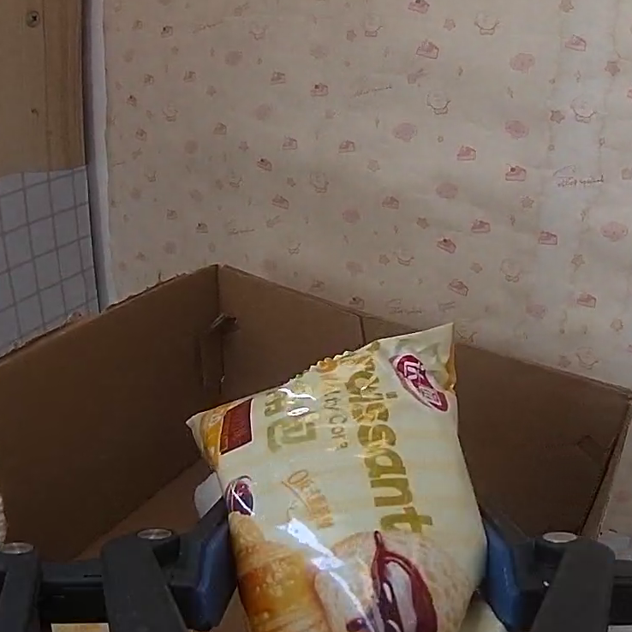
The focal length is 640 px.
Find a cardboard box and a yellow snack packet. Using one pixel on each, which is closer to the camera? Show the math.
Cardboard box: at (77, 424), depth ~ 26.9 cm
Yellow snack packet: at (353, 513), depth ~ 11.2 cm
Comparison: 11.2 < 26.9
Closer: yellow snack packet
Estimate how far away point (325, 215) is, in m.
0.348
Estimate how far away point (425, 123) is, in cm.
30.1
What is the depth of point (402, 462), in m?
0.121
